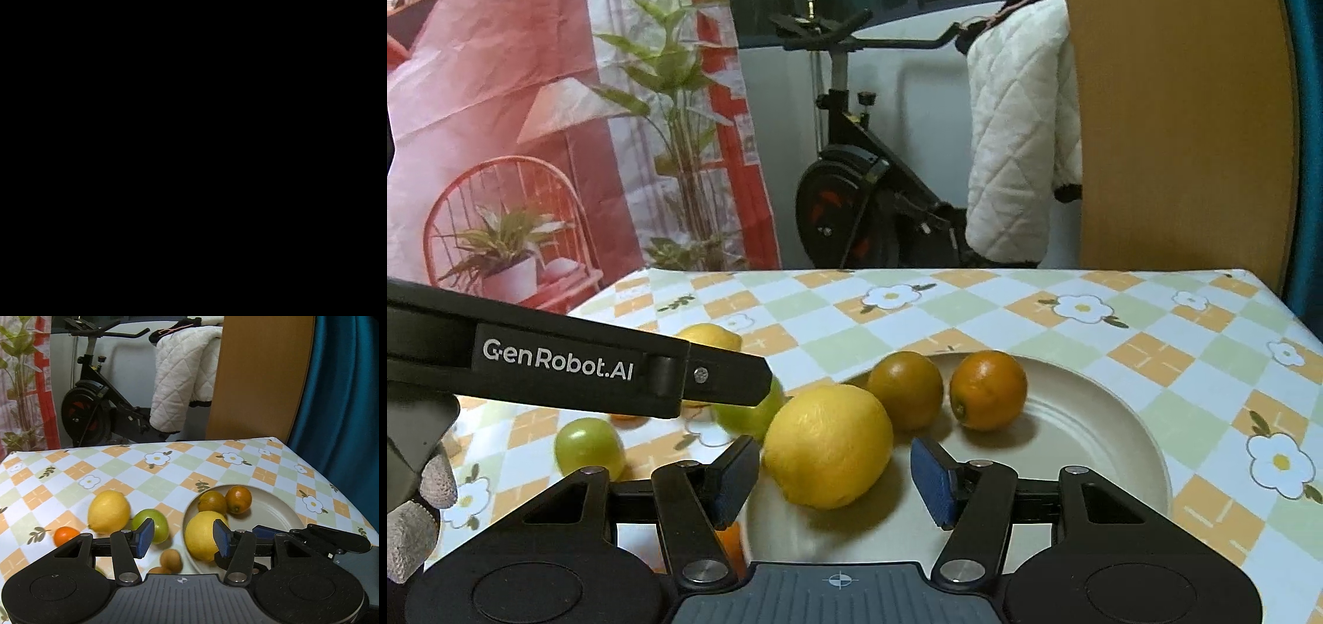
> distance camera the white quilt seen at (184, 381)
69.5 centimeters
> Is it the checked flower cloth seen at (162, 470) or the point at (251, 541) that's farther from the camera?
The checked flower cloth seen at (162, 470)
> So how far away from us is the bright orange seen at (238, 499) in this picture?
26.4 centimeters
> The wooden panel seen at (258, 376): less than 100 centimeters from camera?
Yes
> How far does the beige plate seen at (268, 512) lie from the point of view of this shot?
28.9 centimeters
